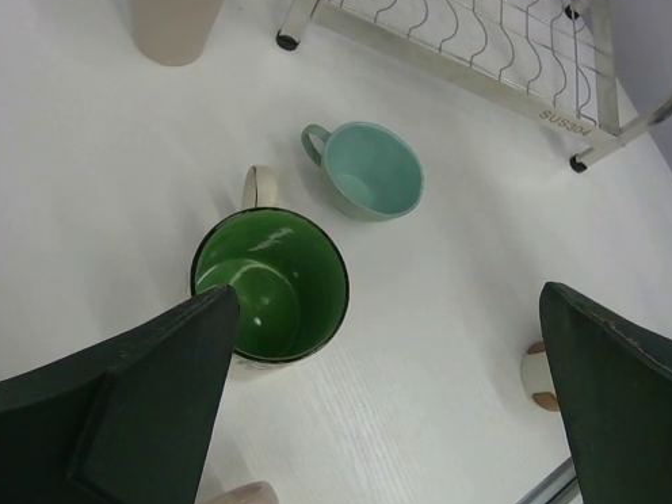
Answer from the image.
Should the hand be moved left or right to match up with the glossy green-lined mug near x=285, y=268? left
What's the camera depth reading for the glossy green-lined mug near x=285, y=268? about 43 cm
